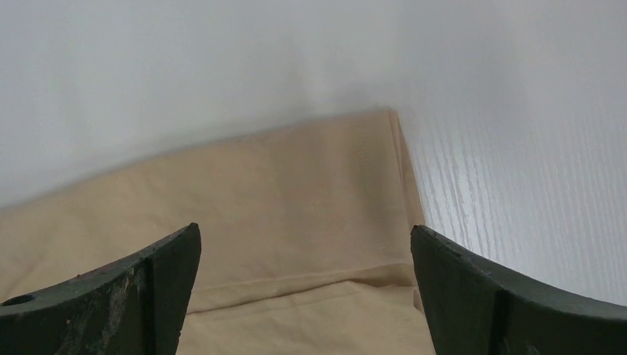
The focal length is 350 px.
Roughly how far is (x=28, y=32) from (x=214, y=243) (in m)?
0.232

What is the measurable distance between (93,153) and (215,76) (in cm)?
11.8

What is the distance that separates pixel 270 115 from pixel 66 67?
17.5 centimetres

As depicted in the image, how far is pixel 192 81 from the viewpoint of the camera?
10.33 inches

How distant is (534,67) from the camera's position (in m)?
0.224

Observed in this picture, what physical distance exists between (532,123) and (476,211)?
0.220 feet

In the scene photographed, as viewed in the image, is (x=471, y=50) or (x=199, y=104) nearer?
(x=471, y=50)

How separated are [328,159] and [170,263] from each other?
149 millimetres

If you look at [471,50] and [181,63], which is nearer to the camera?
[471,50]

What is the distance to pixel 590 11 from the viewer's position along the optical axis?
21.9 cm

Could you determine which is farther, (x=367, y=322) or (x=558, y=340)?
(x=367, y=322)

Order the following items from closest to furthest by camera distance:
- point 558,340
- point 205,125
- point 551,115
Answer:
point 558,340, point 551,115, point 205,125

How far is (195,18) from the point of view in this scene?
0.857ft

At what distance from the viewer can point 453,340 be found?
0.340 ft

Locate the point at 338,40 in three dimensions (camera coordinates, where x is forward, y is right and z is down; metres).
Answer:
(0.244, 0.017, -0.095)

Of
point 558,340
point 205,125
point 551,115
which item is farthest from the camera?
point 205,125

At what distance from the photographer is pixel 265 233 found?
0.254 m

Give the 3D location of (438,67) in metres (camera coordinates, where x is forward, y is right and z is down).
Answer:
(0.234, 0.083, -0.073)

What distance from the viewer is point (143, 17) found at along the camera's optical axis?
0.268 meters

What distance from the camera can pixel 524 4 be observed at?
0.225m

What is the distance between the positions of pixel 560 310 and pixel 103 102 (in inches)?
12.21

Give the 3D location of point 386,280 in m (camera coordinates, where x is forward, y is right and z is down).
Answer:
(0.240, 0.050, 0.071)

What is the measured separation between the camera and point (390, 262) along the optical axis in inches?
9.41
